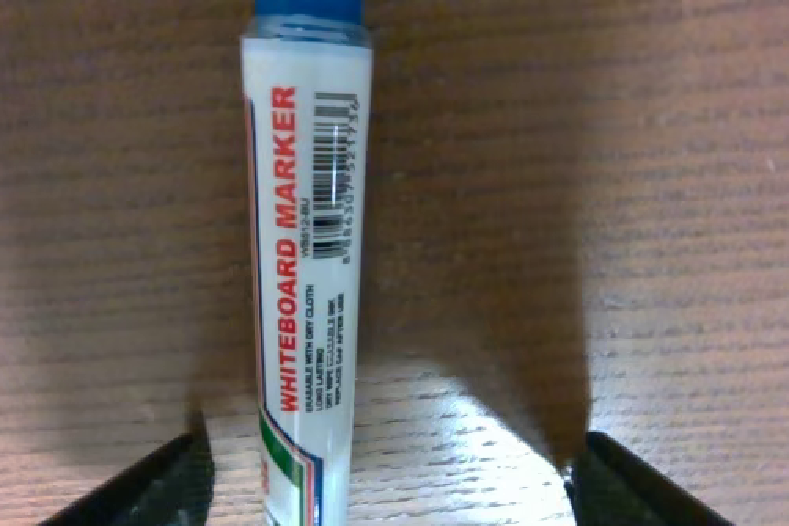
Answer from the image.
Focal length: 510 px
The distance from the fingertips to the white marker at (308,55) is 7.1 cm.
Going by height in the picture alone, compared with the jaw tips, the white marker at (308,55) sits higher.
